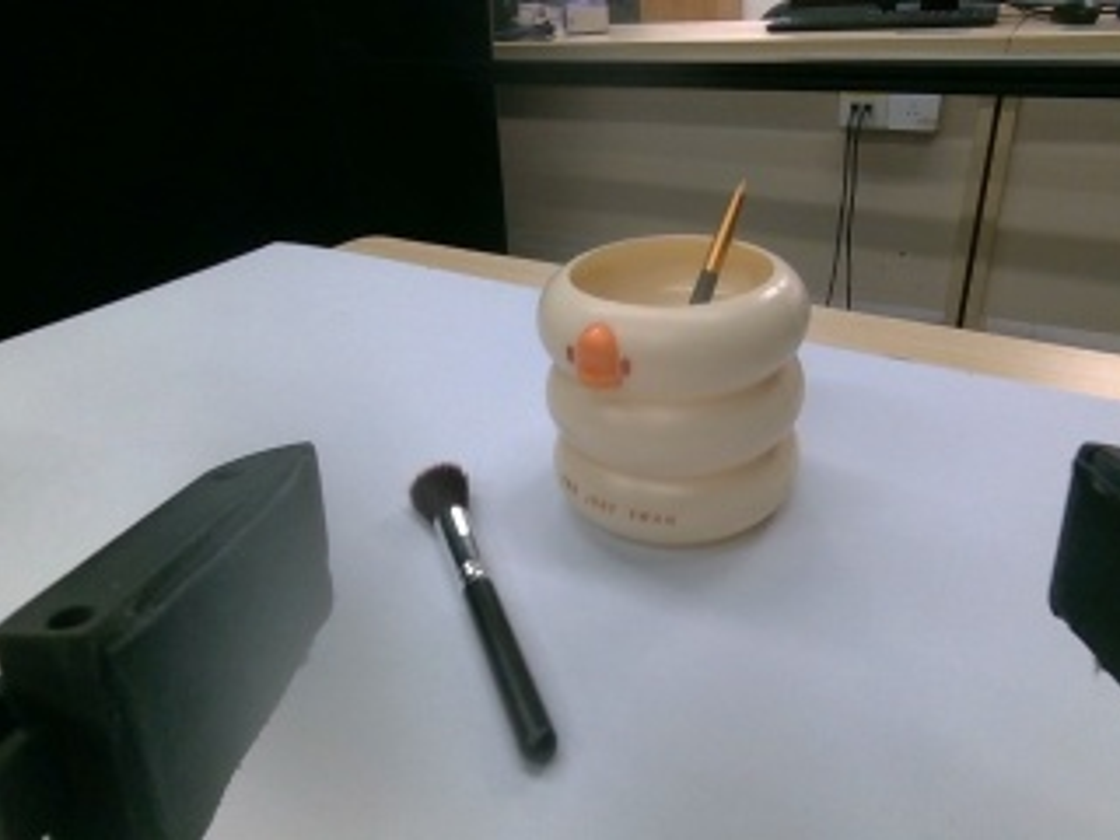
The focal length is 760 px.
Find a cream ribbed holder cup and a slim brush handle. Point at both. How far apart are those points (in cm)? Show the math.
Cream ribbed holder cup: pixel (677, 376), depth ≈ 25.3 cm
Slim brush handle: pixel (505, 659), depth ≈ 24.2 cm
Offset across the image ≈ 10.6 cm
Depth offset = 25.3 - 24.2 = 1.1 cm
Straight-line distance = √(offset across the image² + depth offset²) = √(10.6² + 1.1²) = 10.7 cm
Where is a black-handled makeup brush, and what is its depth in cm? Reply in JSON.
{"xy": [439, 488], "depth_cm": 31.7}
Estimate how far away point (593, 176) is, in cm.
174.2
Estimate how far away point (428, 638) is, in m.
0.264
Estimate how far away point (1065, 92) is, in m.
0.930
